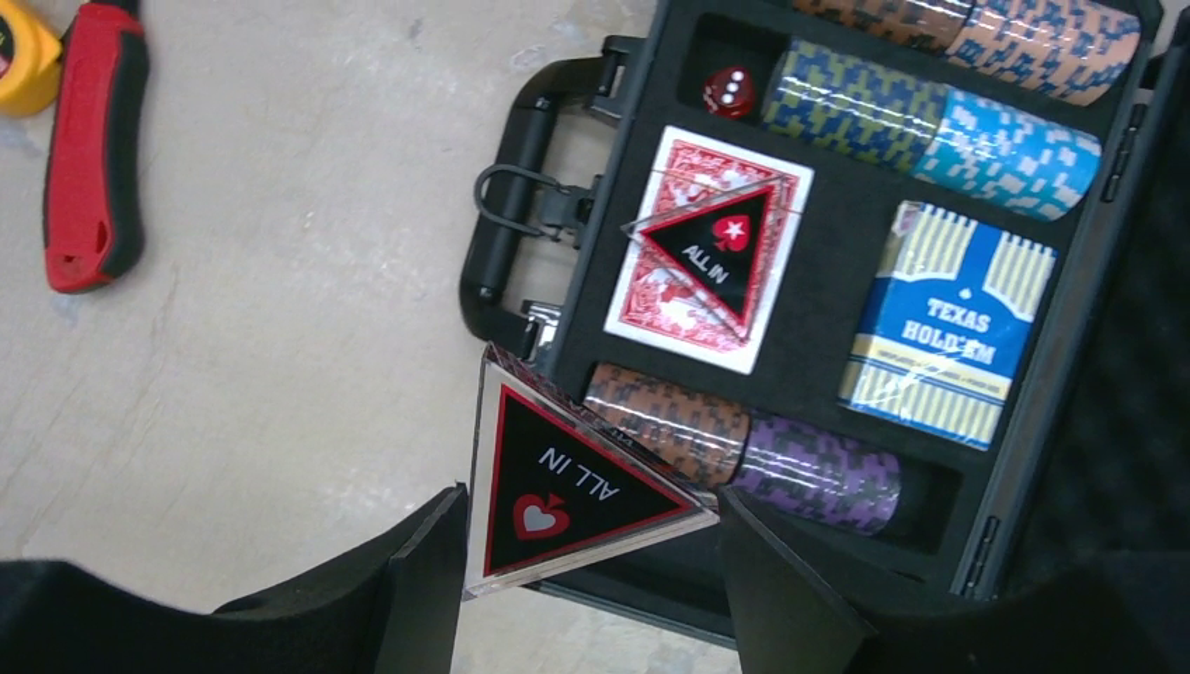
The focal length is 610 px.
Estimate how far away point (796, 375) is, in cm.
26.5
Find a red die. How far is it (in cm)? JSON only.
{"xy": [729, 90], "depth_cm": 26.5}
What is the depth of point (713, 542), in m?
0.098
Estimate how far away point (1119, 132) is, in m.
0.258
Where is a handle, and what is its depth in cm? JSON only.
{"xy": [93, 230], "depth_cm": 29.6}
